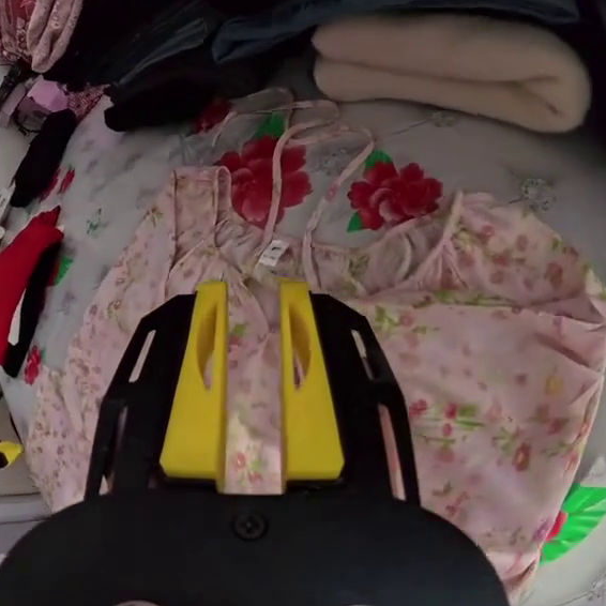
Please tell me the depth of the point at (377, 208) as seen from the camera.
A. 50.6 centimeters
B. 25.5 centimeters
B
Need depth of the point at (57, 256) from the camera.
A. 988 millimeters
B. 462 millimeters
B
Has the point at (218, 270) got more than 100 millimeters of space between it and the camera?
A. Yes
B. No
A
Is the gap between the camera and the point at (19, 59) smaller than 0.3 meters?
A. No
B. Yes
A
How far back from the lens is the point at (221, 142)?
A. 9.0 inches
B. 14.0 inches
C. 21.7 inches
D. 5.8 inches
B
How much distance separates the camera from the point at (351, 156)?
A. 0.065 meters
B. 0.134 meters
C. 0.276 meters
C
